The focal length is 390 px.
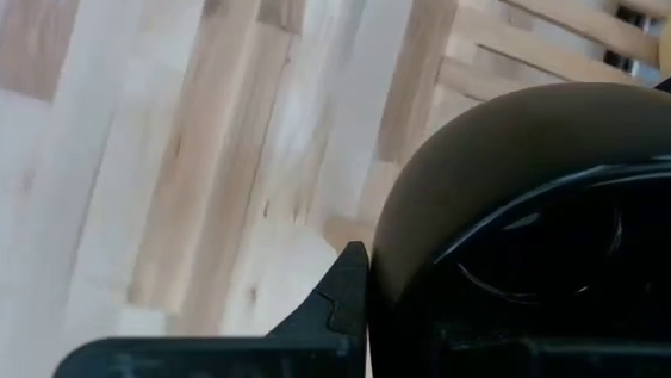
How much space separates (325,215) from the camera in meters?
0.35

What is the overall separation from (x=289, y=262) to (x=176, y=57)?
19.7cm

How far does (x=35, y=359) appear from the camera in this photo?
0.30 m

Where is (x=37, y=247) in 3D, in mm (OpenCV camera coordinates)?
(-229, 45, 297)

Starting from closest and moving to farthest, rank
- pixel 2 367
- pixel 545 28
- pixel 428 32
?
1. pixel 545 28
2. pixel 2 367
3. pixel 428 32

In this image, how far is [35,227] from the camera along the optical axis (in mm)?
296

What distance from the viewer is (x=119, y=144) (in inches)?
12.24

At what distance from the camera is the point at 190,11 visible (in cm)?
32.2

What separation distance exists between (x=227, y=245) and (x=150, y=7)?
203 mm

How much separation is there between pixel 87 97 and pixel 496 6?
0.974 feet

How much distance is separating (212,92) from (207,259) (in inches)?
5.55

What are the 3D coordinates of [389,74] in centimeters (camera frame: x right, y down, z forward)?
(5.0, -10.7, 36.5)

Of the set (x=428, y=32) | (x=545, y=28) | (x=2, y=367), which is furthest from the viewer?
(x=428, y=32)

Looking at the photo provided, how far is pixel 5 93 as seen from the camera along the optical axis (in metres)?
0.29

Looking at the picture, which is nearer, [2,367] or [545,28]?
[545,28]

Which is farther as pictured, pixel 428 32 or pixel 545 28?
pixel 428 32

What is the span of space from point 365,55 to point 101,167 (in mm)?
243

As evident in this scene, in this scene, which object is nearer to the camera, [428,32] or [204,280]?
[204,280]

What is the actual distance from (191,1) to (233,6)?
3.3cm

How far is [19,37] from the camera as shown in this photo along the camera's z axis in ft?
0.96

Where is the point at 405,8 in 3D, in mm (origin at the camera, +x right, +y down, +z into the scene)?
(66, -170, 367)

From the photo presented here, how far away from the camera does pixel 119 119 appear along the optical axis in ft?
1.02

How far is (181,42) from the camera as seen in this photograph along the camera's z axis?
0.32 m
